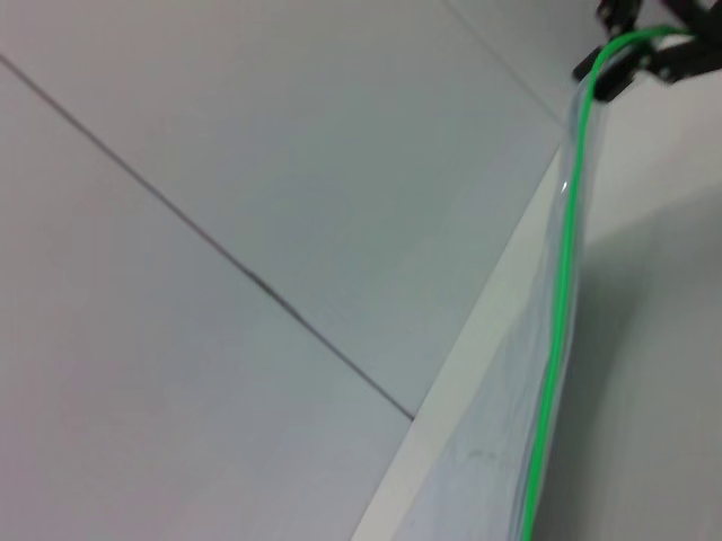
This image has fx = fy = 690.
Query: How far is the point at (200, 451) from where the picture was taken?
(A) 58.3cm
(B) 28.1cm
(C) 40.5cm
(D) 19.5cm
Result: (C)
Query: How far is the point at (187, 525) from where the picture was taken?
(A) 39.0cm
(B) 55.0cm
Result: (A)
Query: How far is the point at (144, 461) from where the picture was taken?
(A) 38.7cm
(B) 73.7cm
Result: (A)
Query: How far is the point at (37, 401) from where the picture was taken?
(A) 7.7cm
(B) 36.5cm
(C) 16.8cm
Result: (B)
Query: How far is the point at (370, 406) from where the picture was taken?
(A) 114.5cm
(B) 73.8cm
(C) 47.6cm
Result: (C)
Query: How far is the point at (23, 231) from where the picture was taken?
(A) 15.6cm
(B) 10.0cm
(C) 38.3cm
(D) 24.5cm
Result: (C)
